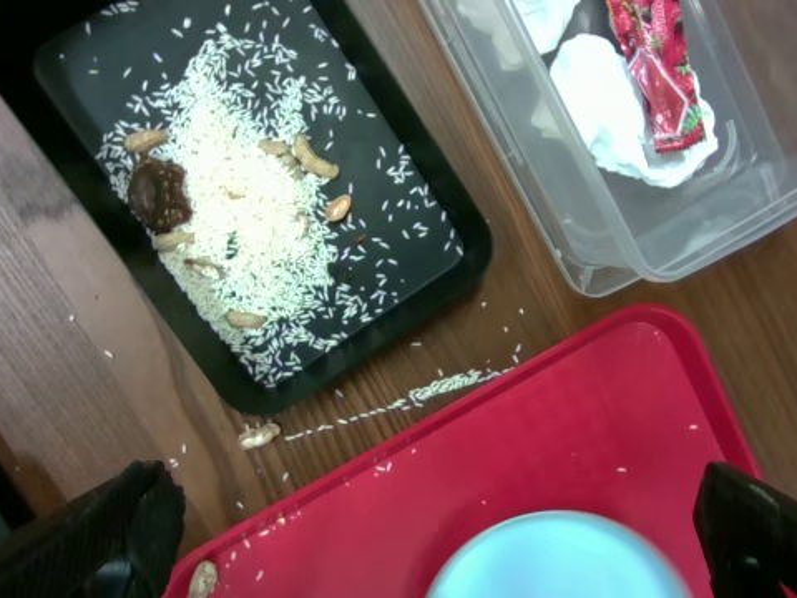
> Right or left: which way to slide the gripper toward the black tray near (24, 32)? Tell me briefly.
It's left for the black tray.
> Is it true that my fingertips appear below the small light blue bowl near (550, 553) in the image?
No.
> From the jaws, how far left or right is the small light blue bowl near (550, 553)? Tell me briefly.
Roughly 77 millimetres right for the small light blue bowl.
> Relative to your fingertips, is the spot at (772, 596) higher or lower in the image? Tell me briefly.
In the image, the spot at (772, 596) appears lower than the fingertips.
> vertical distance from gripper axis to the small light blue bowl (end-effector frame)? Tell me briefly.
Offset is 247 millimetres down.
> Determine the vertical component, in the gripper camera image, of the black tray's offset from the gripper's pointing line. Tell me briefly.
Nudge it 75 millimetres up.
